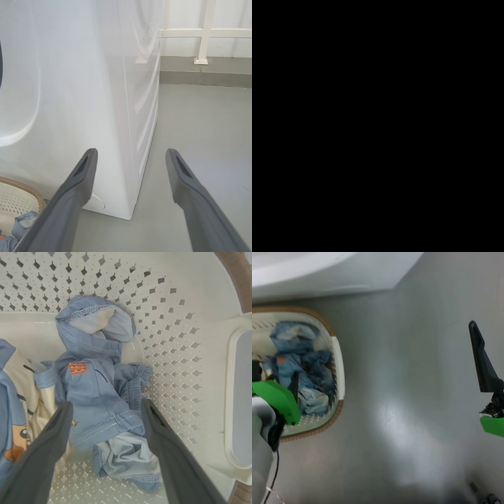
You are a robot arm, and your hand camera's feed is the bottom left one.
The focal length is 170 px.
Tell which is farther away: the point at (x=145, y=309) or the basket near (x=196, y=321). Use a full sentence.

Between the point at (x=145, y=309) and the basket near (x=196, y=321), the one lying at greater depth is the point at (x=145, y=309).

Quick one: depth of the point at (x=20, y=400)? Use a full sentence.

The point at (x=20, y=400) is at a depth of 12.9 cm.

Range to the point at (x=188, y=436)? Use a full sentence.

By my estimate, the point at (x=188, y=436) is 16.0 cm from the camera.

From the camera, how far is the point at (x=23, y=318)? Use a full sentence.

The distance from the camera to the point at (x=23, y=318) is 17.0 cm.

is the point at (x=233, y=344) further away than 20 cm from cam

No.

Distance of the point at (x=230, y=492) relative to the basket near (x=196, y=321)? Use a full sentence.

The distance of the basket near (x=196, y=321) from the point at (x=230, y=492) is about 12.4 cm.

